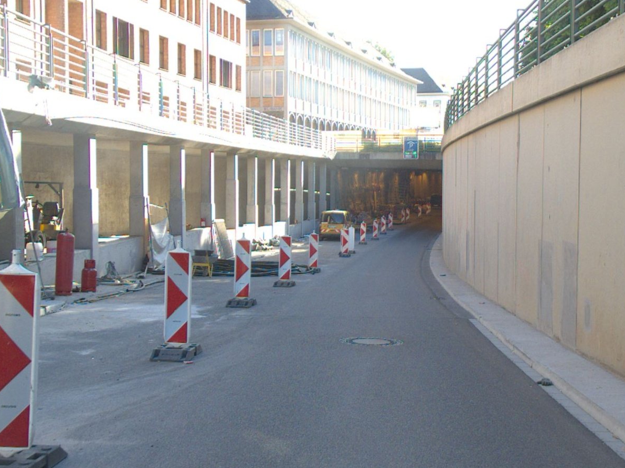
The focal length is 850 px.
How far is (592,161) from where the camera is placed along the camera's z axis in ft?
30.4

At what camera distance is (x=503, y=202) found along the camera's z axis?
605 inches

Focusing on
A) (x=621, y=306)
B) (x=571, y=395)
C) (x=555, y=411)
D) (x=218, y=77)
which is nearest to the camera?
(x=555, y=411)

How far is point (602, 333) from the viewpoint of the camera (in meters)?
8.87

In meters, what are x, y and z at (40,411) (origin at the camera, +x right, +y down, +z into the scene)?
(-1.63, 1.01, 5.20)

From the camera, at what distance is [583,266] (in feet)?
31.6

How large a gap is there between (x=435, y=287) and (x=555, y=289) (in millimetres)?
10230

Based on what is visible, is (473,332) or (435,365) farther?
(473,332)

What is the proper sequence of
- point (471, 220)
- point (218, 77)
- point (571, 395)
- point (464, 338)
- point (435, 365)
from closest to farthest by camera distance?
point (571, 395)
point (435, 365)
point (464, 338)
point (471, 220)
point (218, 77)

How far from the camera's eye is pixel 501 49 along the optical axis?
52.8ft

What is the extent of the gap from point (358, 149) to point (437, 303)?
152 feet

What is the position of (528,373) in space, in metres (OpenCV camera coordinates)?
(2.29, 1.42, 8.91)

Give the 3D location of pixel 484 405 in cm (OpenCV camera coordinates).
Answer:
(149, 141, 726)

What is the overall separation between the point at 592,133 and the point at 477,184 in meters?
10.1

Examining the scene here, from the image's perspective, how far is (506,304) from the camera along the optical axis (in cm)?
1485

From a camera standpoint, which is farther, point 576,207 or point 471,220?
point 471,220

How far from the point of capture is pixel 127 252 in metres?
22.5

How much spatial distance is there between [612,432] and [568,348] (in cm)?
377

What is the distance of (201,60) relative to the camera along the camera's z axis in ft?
209

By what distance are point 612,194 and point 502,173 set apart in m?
7.05

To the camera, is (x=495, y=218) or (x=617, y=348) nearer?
(x=617, y=348)

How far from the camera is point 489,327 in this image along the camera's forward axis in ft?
42.2

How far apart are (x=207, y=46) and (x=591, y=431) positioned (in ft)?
199
